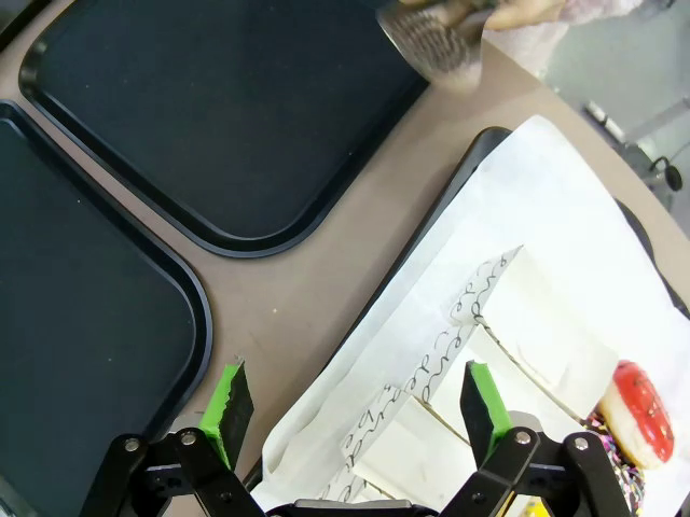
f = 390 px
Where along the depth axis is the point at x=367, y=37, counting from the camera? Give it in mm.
234mm.
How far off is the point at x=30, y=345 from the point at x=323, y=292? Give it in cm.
19cm.
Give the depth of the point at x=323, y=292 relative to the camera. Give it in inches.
9in.
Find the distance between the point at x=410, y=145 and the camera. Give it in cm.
24cm.
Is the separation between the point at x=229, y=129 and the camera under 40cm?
Yep.
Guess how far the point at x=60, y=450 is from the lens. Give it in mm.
182mm.
